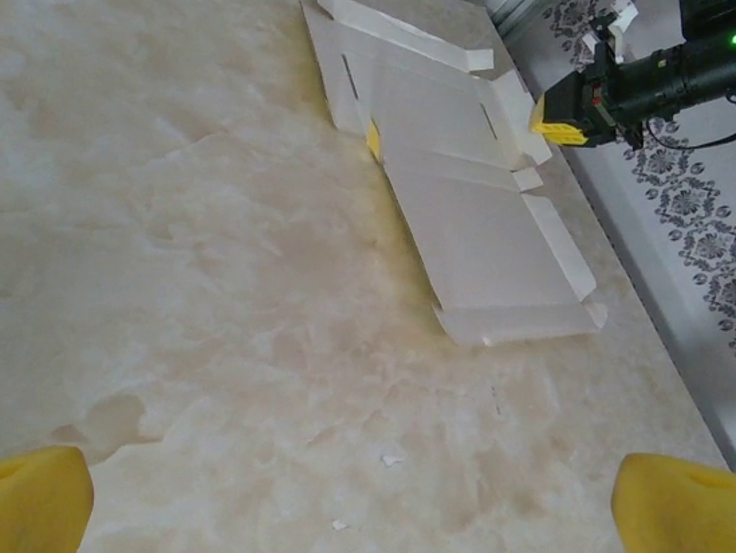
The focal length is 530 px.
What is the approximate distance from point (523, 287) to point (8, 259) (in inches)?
15.62

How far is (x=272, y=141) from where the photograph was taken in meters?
0.374

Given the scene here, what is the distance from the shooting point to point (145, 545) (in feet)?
0.718

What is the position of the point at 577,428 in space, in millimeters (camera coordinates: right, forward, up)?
(173, 439, -126)

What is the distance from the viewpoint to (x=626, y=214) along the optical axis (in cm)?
69.7

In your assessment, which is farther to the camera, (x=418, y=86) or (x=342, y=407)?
(x=418, y=86)

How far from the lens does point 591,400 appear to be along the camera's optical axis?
1.544ft

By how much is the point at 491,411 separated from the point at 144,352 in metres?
0.247

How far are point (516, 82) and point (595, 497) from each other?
1.581ft

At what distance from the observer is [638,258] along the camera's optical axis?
68.9 cm

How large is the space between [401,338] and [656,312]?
45.8 cm

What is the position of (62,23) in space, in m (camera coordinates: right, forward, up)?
(-0.185, 0.311, 0.153)

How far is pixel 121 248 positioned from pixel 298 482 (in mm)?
154

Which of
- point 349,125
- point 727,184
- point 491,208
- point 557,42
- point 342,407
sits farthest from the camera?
point 557,42

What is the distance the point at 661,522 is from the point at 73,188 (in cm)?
28.7

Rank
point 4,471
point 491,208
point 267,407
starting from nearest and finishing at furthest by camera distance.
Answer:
point 4,471
point 267,407
point 491,208

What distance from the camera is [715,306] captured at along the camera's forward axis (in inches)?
24.80

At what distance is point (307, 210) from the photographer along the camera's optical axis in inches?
14.38

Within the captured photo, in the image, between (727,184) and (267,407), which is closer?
(267,407)

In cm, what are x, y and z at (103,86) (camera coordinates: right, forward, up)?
(-15.8, 30.9, 11.4)

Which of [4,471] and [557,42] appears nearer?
[4,471]

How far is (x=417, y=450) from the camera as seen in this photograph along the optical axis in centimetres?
33.0

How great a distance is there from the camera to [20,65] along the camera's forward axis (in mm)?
282
